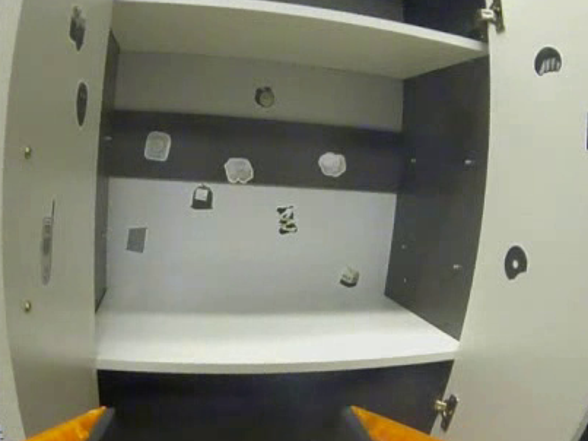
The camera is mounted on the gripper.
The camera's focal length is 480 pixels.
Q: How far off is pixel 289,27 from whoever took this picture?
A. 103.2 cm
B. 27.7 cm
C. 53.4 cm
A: C.
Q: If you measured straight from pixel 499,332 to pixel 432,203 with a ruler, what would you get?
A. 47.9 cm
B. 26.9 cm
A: B.
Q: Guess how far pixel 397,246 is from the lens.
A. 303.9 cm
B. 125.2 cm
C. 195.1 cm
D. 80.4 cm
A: D.
